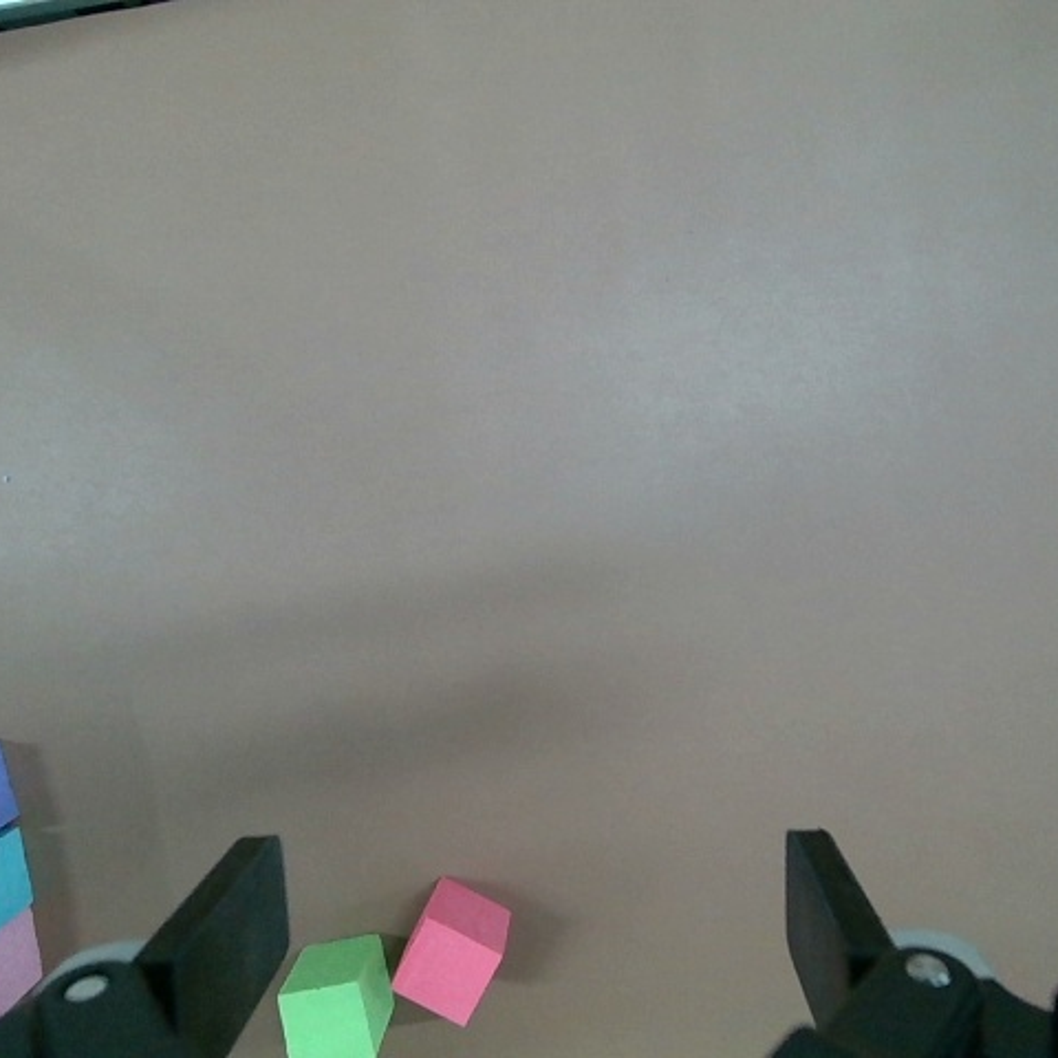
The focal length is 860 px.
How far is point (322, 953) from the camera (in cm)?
62.9
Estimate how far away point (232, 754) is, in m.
0.633
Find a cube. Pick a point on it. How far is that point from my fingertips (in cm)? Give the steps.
Where the fingertips would meet: at (537, 843), depth ≈ 16.4 cm
Cube: at (452, 953), depth ≈ 58.4 cm
Forward = object depth - fingertip depth = 58.4 - 16.4 = 42.0 cm
Right of the fingertips ≈ -8.6 cm
Down from the fingertips ≈ 23.0 cm
Total distance = √(forward² + right² + down²) = √(42.0² + (-8.6)² + 23.0²) = 48.7 cm
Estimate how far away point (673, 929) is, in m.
0.639
